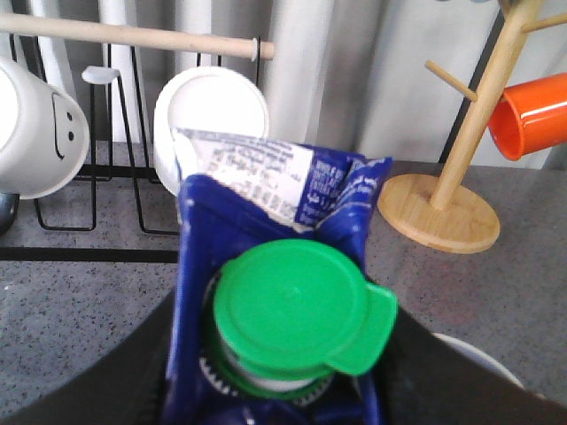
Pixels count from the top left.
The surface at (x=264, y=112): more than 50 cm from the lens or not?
no

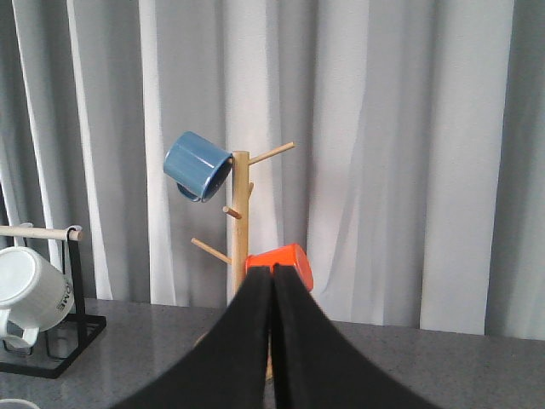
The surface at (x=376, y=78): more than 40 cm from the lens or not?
yes

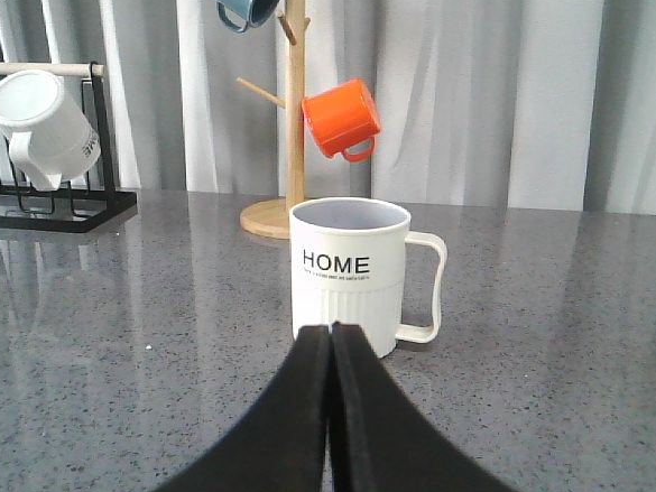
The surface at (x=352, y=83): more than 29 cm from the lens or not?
yes

